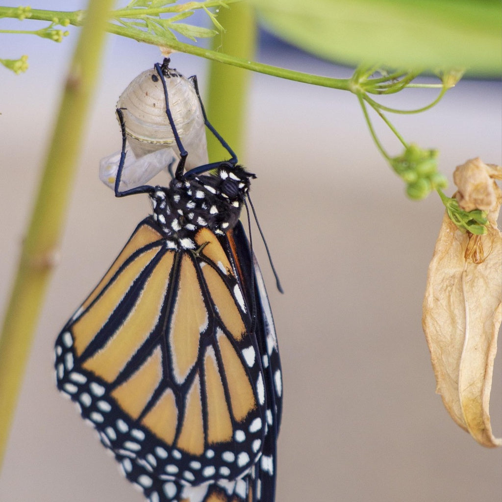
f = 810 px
So how far away from us is the split chrysalis shell in this picture? Roughly is fine. Reply in plain English.
It's roughly 11 centimeters from the lens.
